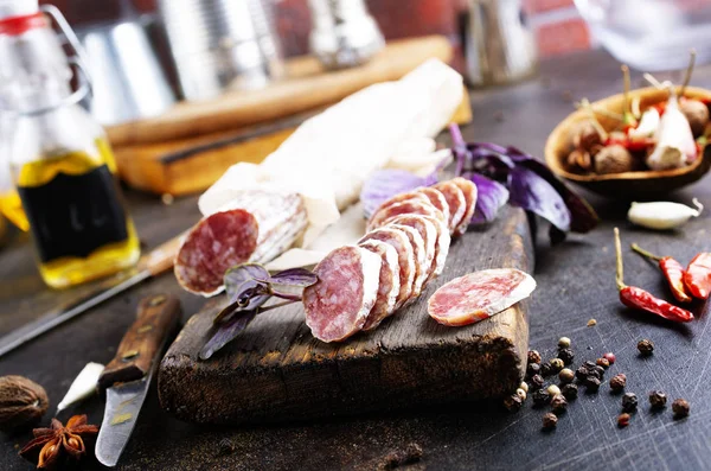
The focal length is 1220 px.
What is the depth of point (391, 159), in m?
0.862
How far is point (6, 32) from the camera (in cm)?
82.3
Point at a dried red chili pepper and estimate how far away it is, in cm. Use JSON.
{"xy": [645, 296], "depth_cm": 68.4}
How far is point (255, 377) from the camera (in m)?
0.646
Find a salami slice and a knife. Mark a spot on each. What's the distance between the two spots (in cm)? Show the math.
Salami slice: pixel (479, 296), depth ≈ 64.6 cm
Knife: pixel (133, 374), depth ≈ 70.0 cm
Difference across the image ≈ 19.8 cm
Depth difference = 70.0 − 64.6 = 5.4 cm
Total distance = √(difference across the image² + depth difference²) = √(19.8² + 5.4²) = 20.5 cm
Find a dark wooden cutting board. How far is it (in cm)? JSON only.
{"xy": [357, 361], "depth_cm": 63.2}
